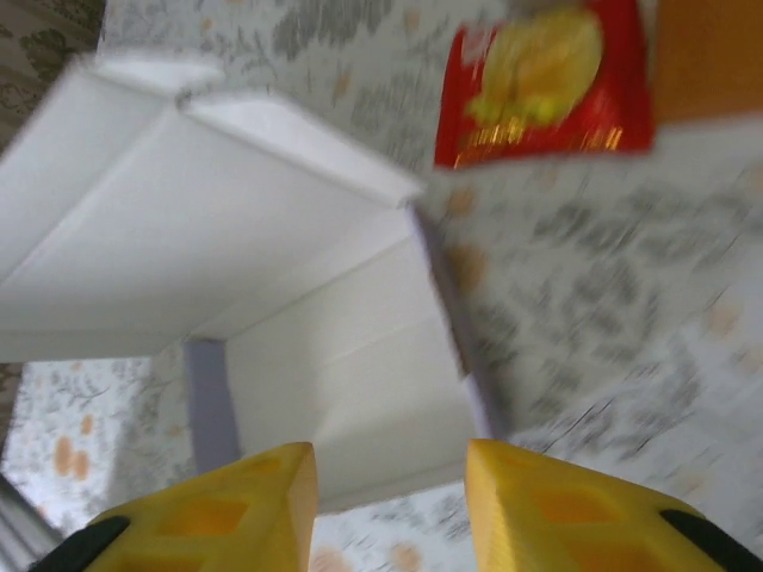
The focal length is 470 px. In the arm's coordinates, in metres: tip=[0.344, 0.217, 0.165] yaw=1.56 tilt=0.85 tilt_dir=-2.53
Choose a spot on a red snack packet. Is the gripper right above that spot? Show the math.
Red snack packet: pixel (552, 82)
Spot straight below the gripper: (570, 417)
Offset right in the picture ~ 0.013 m (measured parallel to the ground, though from here the point appears left of the landing spot)
Offset up in the picture ~ 0.158 m
Picture right, in the arm's axes = (cos(yaw), sin(yaw)) = (cos(1.56), sin(1.56)) = (0.011, 1.000)
Picture up, in the arm's axes = (-sin(yaw), cos(yaw)) = (-1.000, 0.011)
Move = offset right * picture right + offset up * picture up = 0.013 * (0.011, 1.000) + 0.158 * (-1.000, 0.011) = (-0.158, 0.015) m
New position = tip + move = (0.344, 0.217) + (-0.158, 0.015) = (0.186, 0.232) m
Distance to move = sqrt((-0.158)**2 + 0.015**2) = 0.159 m
Lined up (within 0.02 m)? 0.159 >= 0.02, so no
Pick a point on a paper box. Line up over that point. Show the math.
Paper box: pixel (168, 215)
Spot straight below the gripper: (570, 417)
Offset right in the picture ~ -0.119 m
Offset up in the picture ~ 0.087 m
Picture right, in the arm's axes = (cos(yaw), sin(yaw)) = (cos(1.56), sin(1.56)) = (0.011, 1.000)
Picture up, in the arm's axes = (-sin(yaw), cos(yaw)) = (-1.000, 0.011)
Move = offset right * picture right + offset up * picture up = -0.119 * (0.011, 1.000) + 0.087 * (-1.000, 0.011) = (-0.088, -0.118) m
New position = tip + move = (0.344, 0.217) + (-0.088, -0.118) = (0.256, 0.099) m
Distance to move = sqrt((-0.088)**2 + (-0.118)**2) = 0.147 m
Already lined up (within 0.02 m)? 0.147 >= 0.02, so no
